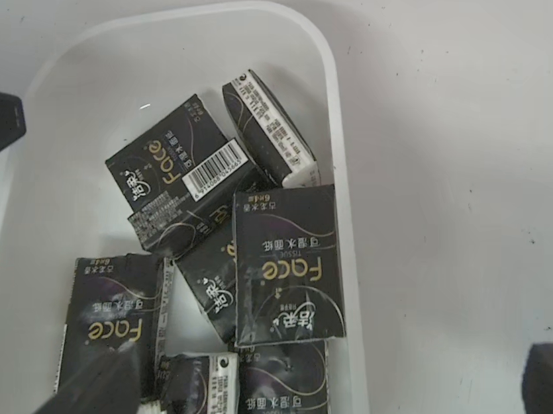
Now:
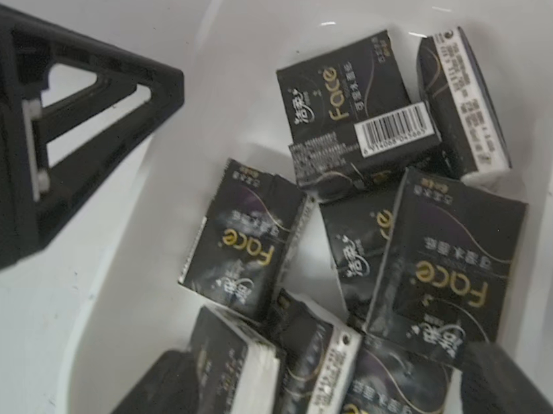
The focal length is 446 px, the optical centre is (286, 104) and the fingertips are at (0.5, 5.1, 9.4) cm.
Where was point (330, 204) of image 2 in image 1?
[184, 257]
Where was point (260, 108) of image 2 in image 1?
[100, 202]
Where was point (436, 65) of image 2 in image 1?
[239, 103]
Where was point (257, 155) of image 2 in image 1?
[108, 245]
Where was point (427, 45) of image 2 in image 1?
[228, 90]
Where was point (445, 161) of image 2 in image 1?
[268, 177]
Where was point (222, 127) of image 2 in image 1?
[66, 233]
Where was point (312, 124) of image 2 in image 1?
[149, 194]
